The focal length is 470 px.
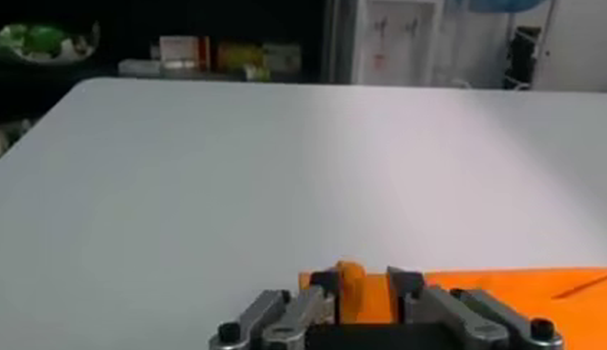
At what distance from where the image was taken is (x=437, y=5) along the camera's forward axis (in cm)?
153.2

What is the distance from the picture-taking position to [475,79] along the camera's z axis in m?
2.057

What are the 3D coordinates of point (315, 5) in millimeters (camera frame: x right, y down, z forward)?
(50, -660, 1831)

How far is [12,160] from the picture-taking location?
1.508 ft

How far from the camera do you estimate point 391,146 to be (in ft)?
1.703

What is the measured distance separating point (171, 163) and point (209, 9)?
1503 mm

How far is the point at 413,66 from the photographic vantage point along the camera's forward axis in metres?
1.658

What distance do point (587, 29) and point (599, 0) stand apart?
127mm

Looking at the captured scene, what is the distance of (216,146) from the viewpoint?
0.503m

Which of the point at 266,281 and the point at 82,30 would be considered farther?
the point at 82,30

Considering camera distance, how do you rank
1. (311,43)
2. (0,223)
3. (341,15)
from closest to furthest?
1. (0,223)
2. (341,15)
3. (311,43)

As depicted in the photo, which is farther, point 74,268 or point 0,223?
point 0,223

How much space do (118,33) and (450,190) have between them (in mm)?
1725

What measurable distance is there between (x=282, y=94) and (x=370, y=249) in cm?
33.8

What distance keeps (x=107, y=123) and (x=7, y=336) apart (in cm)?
30.1

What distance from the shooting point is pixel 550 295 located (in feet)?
1.006

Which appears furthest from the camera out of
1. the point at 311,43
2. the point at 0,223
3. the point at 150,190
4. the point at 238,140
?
the point at 311,43

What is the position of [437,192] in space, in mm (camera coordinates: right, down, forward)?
(128, 16, 438)

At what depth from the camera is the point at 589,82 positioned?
213.7cm

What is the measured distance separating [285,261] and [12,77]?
5.308ft

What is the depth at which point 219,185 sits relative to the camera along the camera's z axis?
436mm

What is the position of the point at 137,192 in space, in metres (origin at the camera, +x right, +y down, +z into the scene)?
(-0.142, 0.015, 0.422)
